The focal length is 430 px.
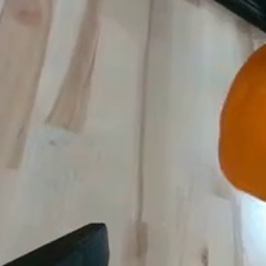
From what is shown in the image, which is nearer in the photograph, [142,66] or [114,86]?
[114,86]

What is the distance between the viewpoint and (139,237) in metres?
0.36

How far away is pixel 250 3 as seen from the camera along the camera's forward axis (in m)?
0.61

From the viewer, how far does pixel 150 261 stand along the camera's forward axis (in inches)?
14.07

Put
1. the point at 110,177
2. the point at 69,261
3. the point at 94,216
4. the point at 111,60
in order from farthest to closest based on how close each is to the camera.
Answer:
the point at 111,60 > the point at 110,177 > the point at 94,216 > the point at 69,261

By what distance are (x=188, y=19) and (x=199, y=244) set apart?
288 mm

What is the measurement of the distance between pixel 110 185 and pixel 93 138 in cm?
4.5

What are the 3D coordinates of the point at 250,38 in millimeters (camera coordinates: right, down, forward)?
(166, -134, 603)

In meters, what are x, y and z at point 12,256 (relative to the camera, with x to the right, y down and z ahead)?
(-0.080, 0.084, 0.311)

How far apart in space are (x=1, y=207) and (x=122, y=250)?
3.73 inches

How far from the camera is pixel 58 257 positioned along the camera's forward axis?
0.09m

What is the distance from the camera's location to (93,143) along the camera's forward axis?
0.39 m

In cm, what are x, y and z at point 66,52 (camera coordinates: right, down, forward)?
(-5.7, -7.2, 42.2)

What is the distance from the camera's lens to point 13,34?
401 mm

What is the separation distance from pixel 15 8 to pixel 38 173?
0.514ft

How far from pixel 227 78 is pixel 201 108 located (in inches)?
2.90

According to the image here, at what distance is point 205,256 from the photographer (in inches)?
15.27

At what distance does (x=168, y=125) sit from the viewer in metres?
0.44

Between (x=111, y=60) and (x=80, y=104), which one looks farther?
(x=111, y=60)

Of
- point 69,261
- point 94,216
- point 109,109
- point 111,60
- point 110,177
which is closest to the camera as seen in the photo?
point 69,261

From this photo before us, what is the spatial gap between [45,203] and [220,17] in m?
0.37

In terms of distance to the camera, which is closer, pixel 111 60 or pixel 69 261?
pixel 69 261

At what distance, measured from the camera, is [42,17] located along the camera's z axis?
1.404ft
